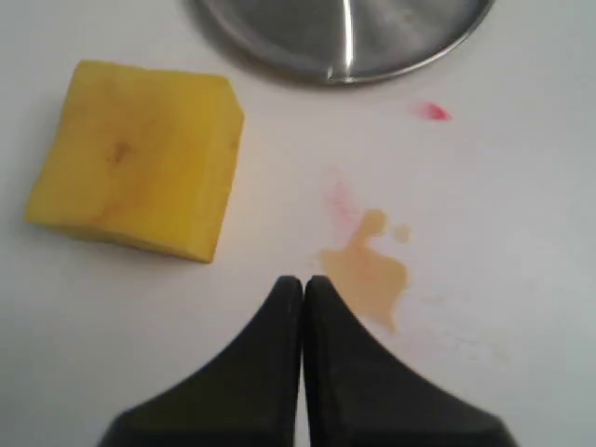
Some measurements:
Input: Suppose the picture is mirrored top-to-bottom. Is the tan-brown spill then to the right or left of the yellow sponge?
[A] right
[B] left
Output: [A] right
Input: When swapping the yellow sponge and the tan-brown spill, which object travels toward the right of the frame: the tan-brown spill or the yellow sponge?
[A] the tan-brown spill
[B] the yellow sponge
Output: [B] the yellow sponge
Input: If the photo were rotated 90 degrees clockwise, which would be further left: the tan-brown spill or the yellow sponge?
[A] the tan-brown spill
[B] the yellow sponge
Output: [A] the tan-brown spill
